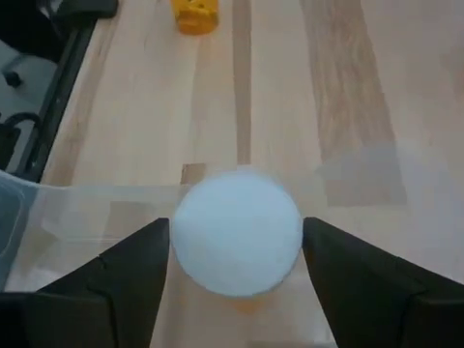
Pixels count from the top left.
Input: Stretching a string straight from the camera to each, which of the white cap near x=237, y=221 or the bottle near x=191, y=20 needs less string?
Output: The white cap
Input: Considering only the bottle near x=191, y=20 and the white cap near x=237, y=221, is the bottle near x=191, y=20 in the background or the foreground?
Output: The background
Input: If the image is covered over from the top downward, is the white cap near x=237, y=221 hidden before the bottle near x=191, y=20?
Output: No
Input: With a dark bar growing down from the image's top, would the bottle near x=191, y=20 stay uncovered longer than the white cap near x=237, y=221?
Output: No
